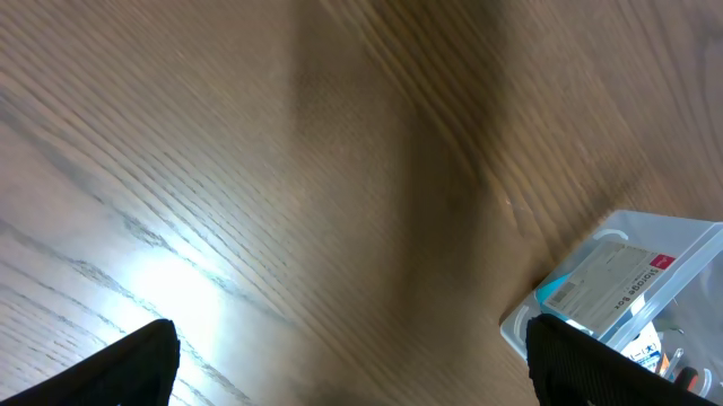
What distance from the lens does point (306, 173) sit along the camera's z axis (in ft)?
0.866

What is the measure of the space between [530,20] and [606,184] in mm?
162

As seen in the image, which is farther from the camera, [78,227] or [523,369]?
[523,369]

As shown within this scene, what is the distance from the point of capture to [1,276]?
0.229m

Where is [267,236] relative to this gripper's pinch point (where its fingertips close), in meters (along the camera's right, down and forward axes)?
(-0.069, -0.010, 0.170)

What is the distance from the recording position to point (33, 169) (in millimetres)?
223

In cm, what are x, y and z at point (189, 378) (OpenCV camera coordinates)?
(-12.9, 12.9, 26.9)

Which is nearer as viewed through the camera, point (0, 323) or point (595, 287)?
point (0, 323)

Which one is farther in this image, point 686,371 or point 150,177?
point 686,371

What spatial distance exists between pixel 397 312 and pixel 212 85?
21.9 centimetres

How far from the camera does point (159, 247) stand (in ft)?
0.814

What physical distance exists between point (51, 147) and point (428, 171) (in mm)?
251

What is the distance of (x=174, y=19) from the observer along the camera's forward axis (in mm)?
227

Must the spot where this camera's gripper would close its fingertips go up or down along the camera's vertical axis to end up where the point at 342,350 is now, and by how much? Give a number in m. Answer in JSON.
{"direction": "down", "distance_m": 0.085}

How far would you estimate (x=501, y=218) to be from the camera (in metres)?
0.311

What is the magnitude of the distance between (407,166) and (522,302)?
170 millimetres

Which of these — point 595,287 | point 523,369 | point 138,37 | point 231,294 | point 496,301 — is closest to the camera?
point 138,37

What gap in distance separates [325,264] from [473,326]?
0.148m

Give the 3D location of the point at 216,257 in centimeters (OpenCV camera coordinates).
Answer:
(-10.4, 3.8, 25.9)

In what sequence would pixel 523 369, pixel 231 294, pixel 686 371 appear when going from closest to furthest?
pixel 231 294 < pixel 523 369 < pixel 686 371

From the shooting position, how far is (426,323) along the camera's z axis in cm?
31.1

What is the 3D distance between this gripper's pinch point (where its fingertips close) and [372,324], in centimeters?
21.3

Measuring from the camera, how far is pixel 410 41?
26.6 centimetres

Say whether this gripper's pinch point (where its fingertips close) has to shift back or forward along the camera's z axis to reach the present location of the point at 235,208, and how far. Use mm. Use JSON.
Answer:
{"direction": "forward", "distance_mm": 161}

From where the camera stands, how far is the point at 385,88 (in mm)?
267

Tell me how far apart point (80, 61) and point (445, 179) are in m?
0.256

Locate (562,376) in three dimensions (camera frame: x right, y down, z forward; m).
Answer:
(0.044, 0.039, 0.081)
